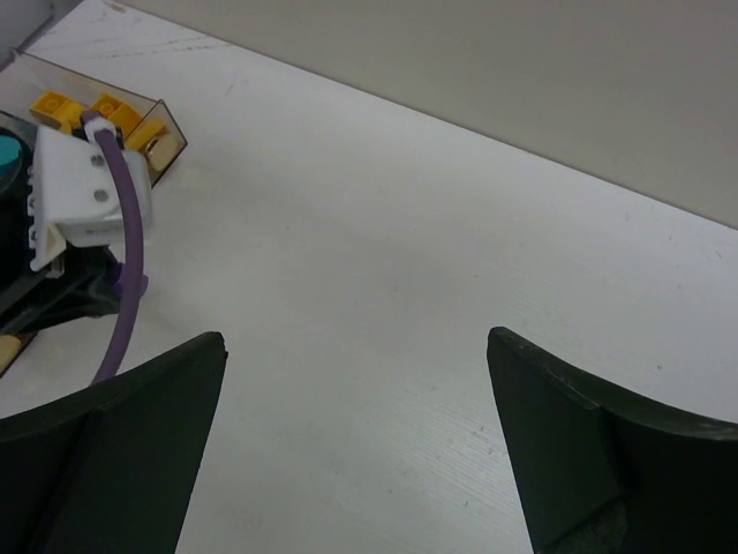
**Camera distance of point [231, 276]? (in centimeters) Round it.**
Approx. 45 cm.

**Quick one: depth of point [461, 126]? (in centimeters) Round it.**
Approx. 51 cm.

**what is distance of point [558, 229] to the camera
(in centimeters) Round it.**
Approx. 45 cm.

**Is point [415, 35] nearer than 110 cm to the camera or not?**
Yep.

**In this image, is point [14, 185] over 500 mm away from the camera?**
Nope.

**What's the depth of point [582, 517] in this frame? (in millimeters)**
Approx. 84 mm.

